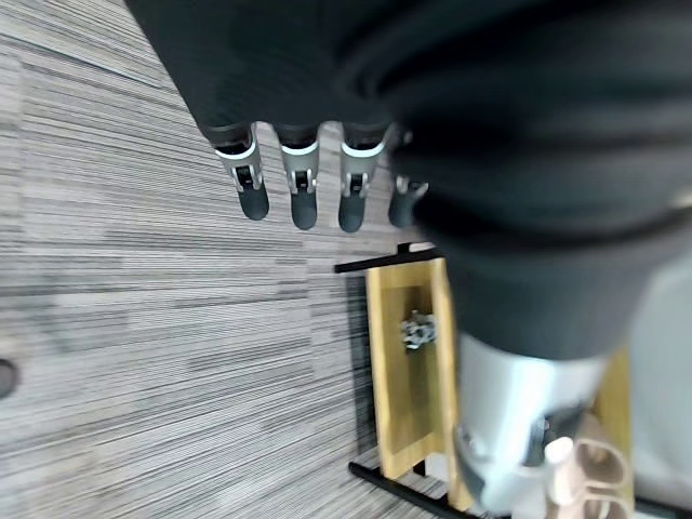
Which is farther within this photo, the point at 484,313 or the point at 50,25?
the point at 50,25

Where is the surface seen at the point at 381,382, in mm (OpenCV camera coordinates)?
(64, 262, 886)

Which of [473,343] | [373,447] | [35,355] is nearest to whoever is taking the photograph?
[473,343]

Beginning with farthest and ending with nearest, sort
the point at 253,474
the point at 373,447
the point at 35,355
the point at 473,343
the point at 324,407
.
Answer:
the point at 373,447
the point at 324,407
the point at 253,474
the point at 35,355
the point at 473,343

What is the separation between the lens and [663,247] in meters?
0.063

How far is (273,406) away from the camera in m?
0.771

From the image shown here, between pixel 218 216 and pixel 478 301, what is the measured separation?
0.708 meters

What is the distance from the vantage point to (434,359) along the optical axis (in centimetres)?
100.9

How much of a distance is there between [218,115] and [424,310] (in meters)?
0.971

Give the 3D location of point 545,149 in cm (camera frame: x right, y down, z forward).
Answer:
(3.0, -2.1, 5.4)

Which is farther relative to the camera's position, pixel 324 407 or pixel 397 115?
pixel 324 407

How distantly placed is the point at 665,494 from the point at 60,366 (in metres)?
1.119

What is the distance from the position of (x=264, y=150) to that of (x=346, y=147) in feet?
2.447

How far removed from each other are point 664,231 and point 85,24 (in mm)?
817

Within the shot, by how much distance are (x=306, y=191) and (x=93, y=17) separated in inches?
27.93

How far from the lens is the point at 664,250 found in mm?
63

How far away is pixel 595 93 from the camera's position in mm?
47

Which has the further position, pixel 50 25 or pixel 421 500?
pixel 421 500

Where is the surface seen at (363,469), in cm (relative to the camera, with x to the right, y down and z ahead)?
(1.9, 48.9, 89.1)

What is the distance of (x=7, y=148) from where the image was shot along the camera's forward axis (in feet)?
1.570

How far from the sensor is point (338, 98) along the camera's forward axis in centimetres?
7.3

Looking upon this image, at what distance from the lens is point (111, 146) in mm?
572

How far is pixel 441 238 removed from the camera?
8.0cm
